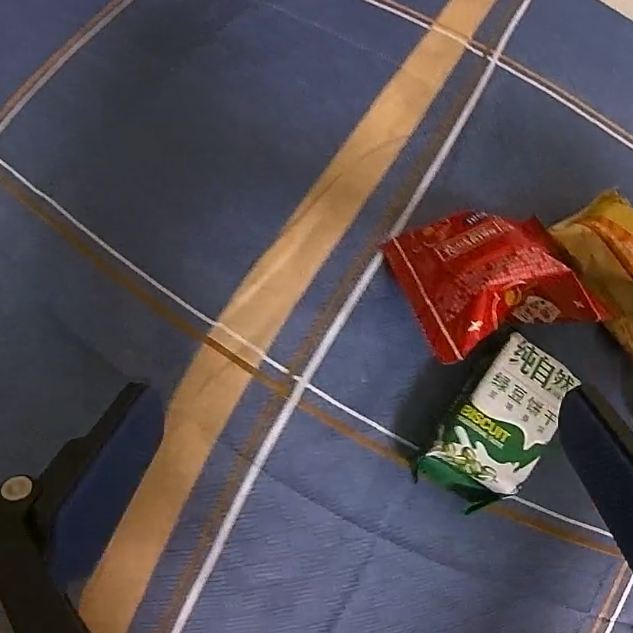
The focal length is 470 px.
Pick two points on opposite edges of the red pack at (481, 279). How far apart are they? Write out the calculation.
Physical size ~ 6.5 cm
Edge pixels: (407, 302), (560, 256)
Apparent size = sqrt((560 - 407)**2 + (302 - 256)**2) = 160 px
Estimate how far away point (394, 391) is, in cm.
19.5
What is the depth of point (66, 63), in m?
0.237
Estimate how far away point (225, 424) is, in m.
0.181
